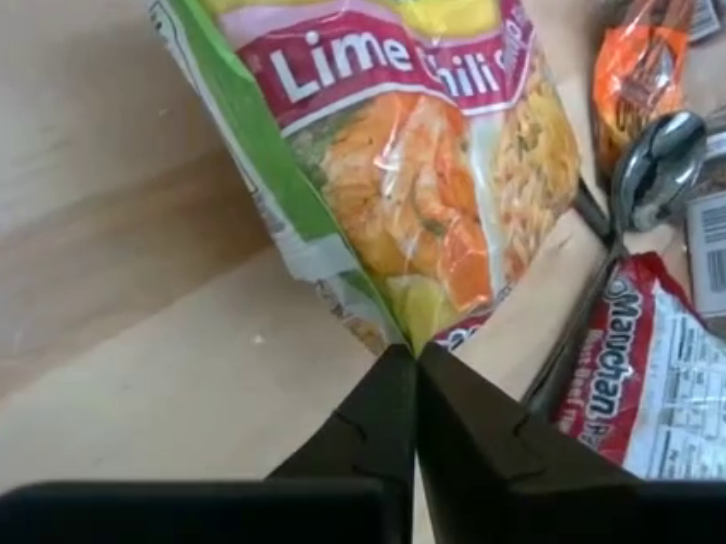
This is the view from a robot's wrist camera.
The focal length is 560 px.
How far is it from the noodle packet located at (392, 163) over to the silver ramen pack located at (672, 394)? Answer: 14.1 centimetres.
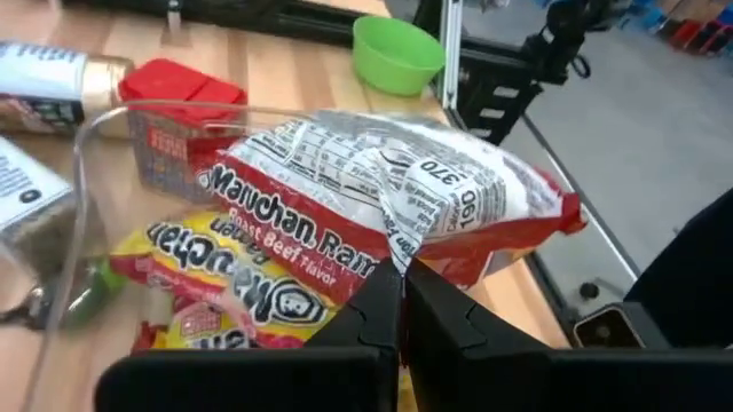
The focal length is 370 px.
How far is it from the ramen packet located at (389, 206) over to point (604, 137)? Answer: 276.6 centimetres.
